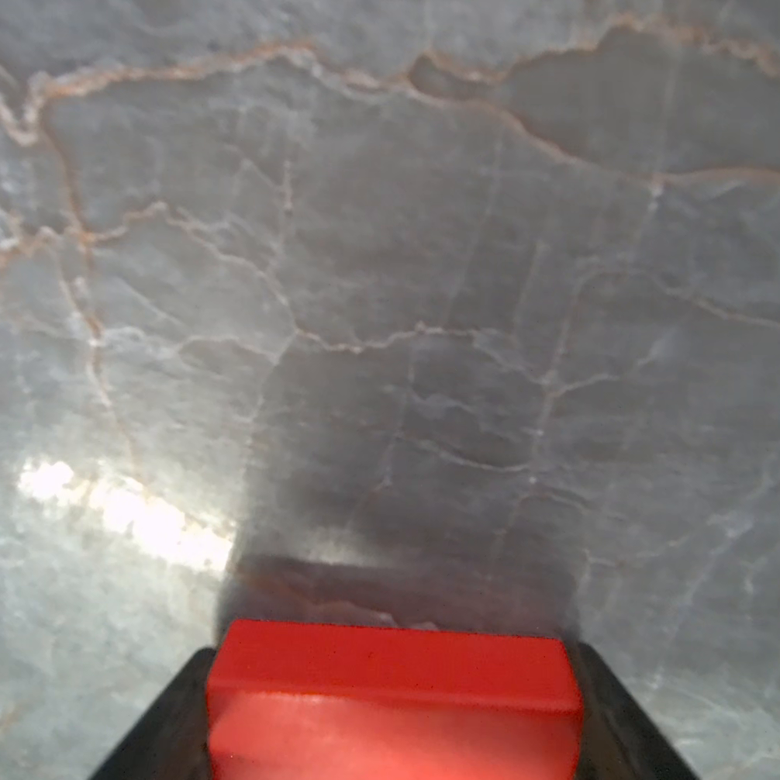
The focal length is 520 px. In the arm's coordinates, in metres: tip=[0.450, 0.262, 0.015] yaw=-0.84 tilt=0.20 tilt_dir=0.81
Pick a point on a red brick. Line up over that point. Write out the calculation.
Red brick: at (394, 757)
Going straight down, the gripper lands at: (383, 687)
Error right in the image ≈ 0.001 m
Error up in the image ≈ 0.000 m
Image right, in the arm's axes = (cos(yaw), sin(yaw)) = (cos(-0.84), sin(-0.84)) = (0.667, -0.745)
Image up, in the arm's axes = (-sin(yaw), cos(yaw)) = (0.745, 0.667)
Move = error right · image right + error up · image up = 0.001 · (0.667, -0.745) + 0.000 · (0.745, 0.667) = (0.001, -0.001) m
Target = tip + move = (0.450, 0.262) + (0.001, -0.001) = (0.451, 0.261) m
Length of the move = √(0.001² + (-0.001)²) = 0.001 m
Lined up already (within 0.02 m)? 0.001 < 0.02, so yes
